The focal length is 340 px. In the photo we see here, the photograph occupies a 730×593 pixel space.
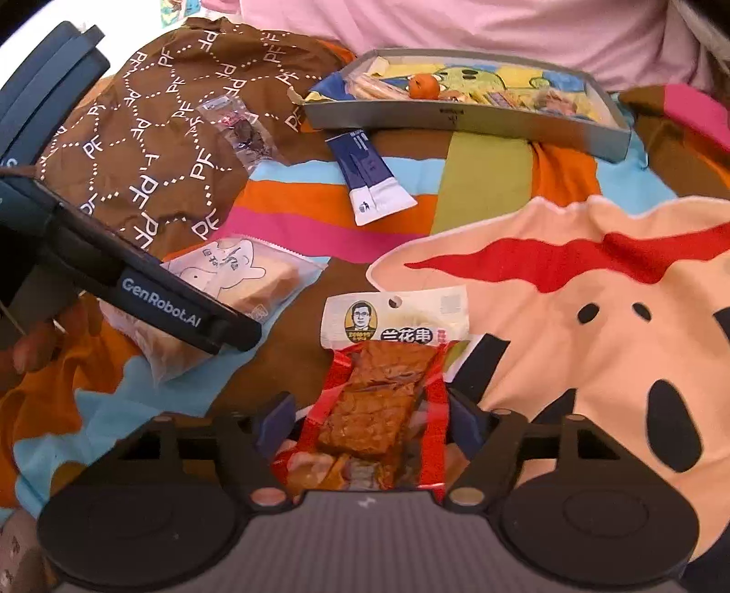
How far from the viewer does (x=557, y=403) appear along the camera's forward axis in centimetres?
13.5

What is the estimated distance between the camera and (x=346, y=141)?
309mm

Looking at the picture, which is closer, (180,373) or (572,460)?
(572,460)

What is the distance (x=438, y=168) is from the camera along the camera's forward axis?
0.271 metres

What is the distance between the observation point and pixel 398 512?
0.052 meters

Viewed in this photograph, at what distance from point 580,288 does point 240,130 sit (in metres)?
0.364

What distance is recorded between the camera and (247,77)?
342 mm

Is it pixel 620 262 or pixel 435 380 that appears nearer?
pixel 435 380

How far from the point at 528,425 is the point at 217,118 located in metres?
0.412

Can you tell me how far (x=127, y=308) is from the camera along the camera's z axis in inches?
3.67

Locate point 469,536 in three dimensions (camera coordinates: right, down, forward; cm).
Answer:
(1.6, 3.6, 4.5)

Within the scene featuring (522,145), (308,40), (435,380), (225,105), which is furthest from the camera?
(308,40)

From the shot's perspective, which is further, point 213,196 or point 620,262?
point 213,196

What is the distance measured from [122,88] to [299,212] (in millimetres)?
379

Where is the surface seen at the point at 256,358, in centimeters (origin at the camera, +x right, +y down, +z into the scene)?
(-6.0, 2.2, 17.3)

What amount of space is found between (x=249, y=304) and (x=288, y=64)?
38.1 centimetres

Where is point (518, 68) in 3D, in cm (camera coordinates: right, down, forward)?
(22.6, -37.7, 37.3)

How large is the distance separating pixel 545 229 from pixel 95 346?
1.085 ft

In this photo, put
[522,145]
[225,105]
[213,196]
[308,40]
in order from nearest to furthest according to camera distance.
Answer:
[522,145] < [213,196] < [225,105] < [308,40]

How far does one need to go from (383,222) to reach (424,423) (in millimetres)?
181

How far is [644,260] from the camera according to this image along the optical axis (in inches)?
6.60

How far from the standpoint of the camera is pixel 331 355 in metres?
0.177

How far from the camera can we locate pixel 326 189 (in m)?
0.280
